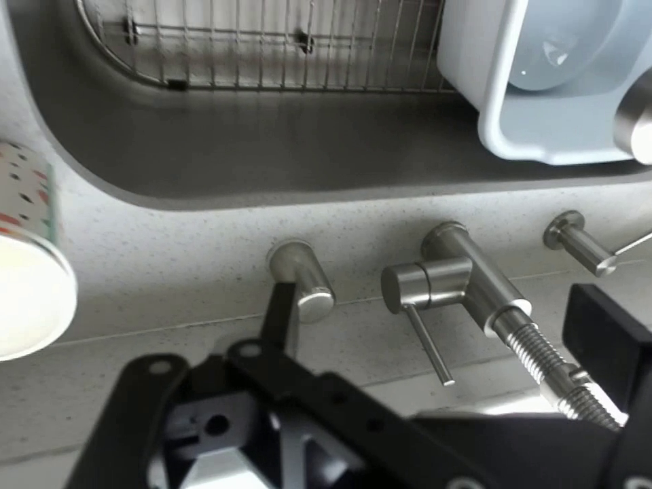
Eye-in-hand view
What distance separates the point at column 101, row 293 from the short metal post seen at column 307, row 274? Measure in centimetres.
17.1
i need the depth for the faucet lever seen at column 429, row 343
Measure in centimetres.
41.0
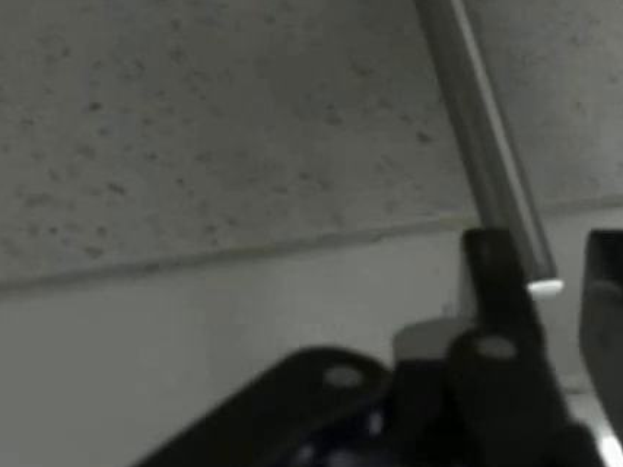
What distance separates the point at column 420, row 450 from the thin metal lever seen at column 469, row 83? Measure in centimetres.
8.1
i need the depth for the thin metal lever seen at column 469, row 83
Measure in centimetres.
18.4
